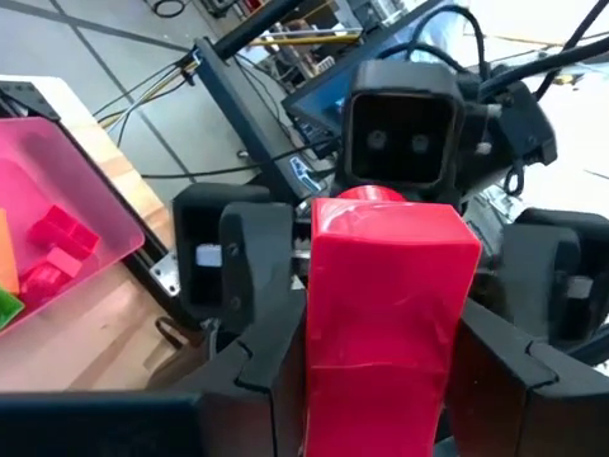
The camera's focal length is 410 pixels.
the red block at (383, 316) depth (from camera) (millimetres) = 78
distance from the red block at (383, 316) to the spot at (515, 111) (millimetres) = 190
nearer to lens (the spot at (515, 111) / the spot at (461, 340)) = spot at (461, 340)
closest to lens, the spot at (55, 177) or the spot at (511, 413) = spot at (511, 413)
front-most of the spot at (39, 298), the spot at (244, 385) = spot at (244, 385)
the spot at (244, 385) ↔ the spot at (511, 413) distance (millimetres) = 41
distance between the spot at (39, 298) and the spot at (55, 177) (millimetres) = 209
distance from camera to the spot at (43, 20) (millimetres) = 2335
